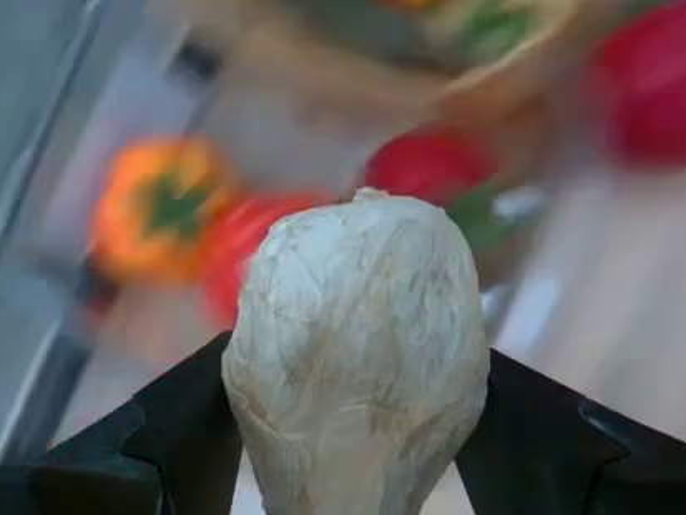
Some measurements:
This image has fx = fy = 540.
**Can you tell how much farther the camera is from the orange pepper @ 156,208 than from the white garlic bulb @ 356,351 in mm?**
Approximately 191 mm.

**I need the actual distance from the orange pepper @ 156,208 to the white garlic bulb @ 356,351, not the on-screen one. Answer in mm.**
About 216 mm, straight-line.

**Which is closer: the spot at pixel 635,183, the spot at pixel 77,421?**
The spot at pixel 635,183 is nearer the lens.

